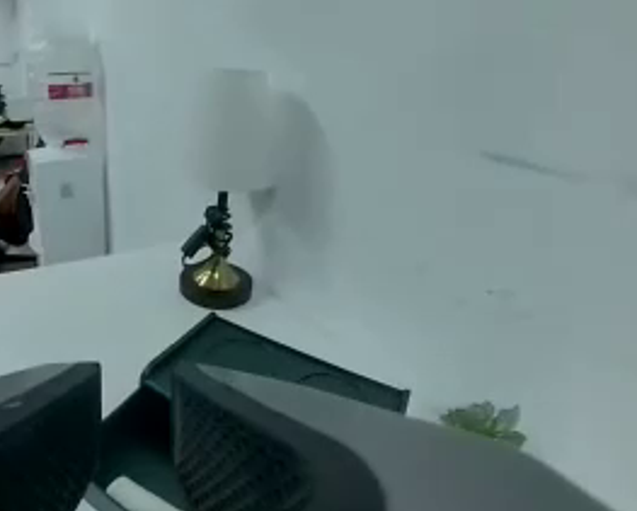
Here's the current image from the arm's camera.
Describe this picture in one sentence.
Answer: A white table against a pale wall holds a small lamp with a white shade, a dark tray and a green plant, with dark gripper parts in the foreground and a white water dispenser in the background.
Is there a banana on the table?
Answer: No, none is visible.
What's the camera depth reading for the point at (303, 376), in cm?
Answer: 42.5 centimeters
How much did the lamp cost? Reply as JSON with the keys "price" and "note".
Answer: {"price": null, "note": "The photo doesn't show what the lamp cost."}
